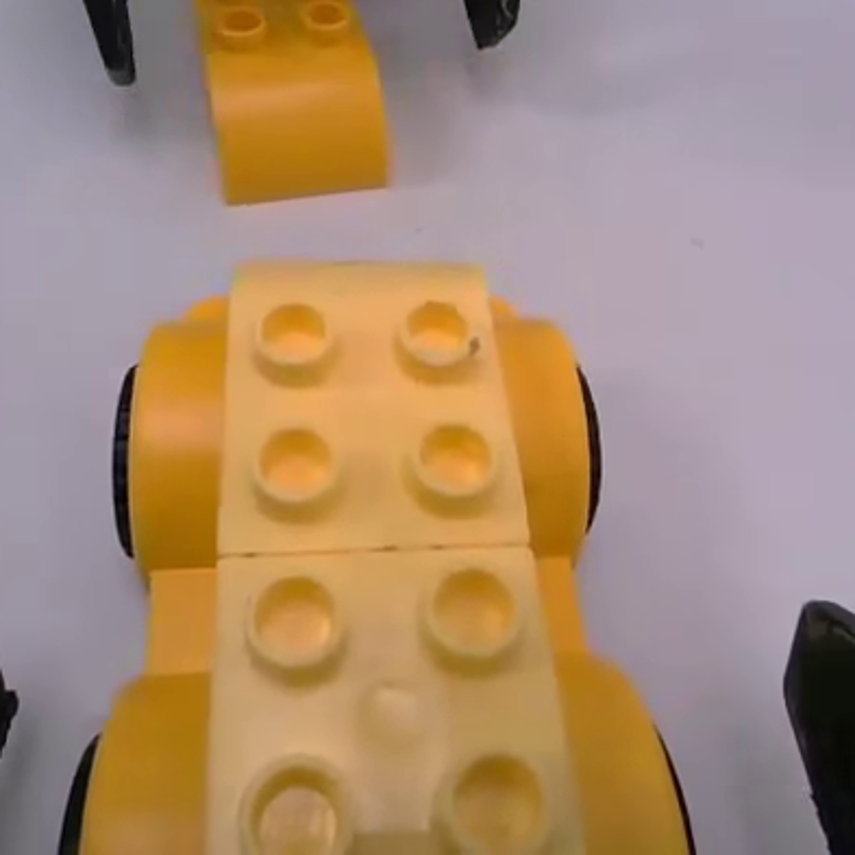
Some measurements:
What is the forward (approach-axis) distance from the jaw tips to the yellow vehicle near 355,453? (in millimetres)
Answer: 7 mm
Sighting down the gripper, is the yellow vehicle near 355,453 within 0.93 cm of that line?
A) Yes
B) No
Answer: B
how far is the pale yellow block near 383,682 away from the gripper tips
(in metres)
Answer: 0.017 m
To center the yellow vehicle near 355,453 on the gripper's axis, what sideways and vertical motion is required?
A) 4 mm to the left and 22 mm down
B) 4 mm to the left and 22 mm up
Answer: B
